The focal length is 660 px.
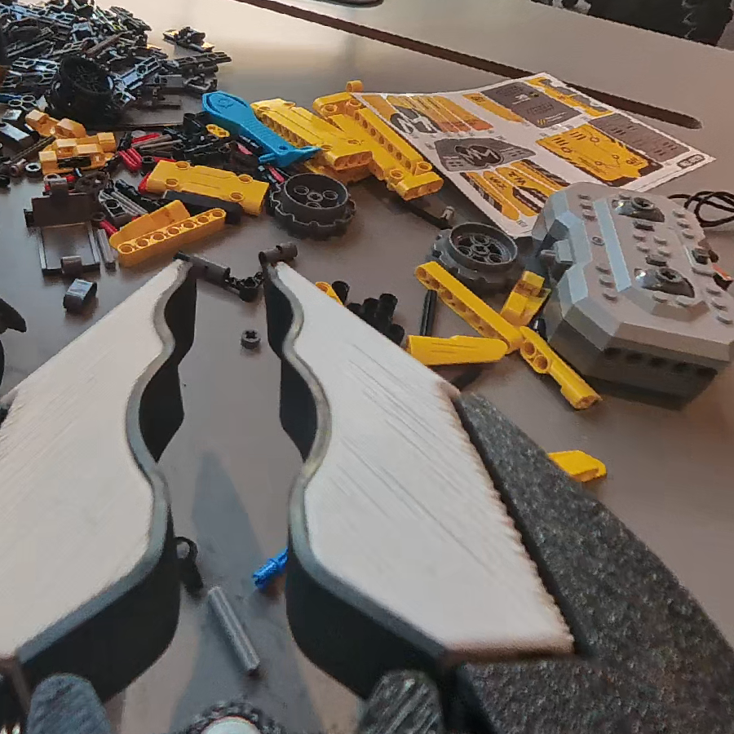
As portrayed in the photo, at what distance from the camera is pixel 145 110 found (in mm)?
353

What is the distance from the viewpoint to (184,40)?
1.349 feet

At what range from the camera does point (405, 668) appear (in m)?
0.069

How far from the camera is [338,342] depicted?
0.360 ft
